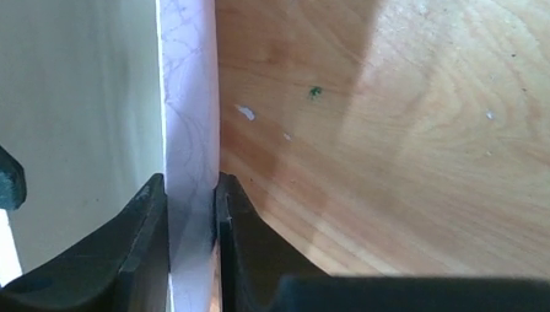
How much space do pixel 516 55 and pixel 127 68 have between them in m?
0.10

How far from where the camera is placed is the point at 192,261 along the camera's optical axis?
0.426 feet

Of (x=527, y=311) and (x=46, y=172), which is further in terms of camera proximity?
(x=46, y=172)

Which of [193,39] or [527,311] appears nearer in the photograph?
[527,311]

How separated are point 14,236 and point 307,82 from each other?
8.8 cm

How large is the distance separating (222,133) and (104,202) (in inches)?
1.73

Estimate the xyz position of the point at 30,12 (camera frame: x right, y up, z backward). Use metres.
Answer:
(-0.058, 0.034, -0.116)

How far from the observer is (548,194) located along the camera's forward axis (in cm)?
13.0

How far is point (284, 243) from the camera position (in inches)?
3.76

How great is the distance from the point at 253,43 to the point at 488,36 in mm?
64

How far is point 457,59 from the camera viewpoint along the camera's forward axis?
0.13 meters

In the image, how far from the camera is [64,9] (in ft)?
0.42

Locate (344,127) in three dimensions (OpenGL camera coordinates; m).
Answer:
(0.019, 0.008, -0.151)

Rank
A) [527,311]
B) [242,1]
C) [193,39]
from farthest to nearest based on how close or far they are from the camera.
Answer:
[242,1], [193,39], [527,311]

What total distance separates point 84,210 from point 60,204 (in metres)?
0.01

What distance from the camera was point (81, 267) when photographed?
80 mm

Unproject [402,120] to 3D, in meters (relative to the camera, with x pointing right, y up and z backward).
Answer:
(0.033, 0.009, -0.142)

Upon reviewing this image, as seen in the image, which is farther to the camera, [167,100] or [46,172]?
[46,172]

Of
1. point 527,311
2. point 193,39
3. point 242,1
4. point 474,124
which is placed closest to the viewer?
point 527,311

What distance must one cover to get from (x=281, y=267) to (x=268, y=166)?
8.7 centimetres

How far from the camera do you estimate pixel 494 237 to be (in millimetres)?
140

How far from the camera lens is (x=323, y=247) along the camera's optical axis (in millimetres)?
170

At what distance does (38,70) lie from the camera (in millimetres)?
123
